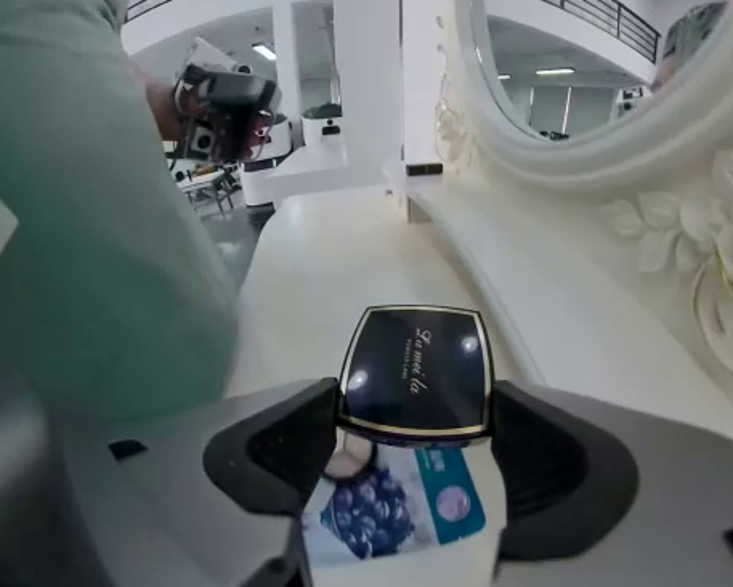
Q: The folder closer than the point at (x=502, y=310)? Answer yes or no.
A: I can't tell, because I don't see any folder.
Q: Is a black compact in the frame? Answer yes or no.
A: yes
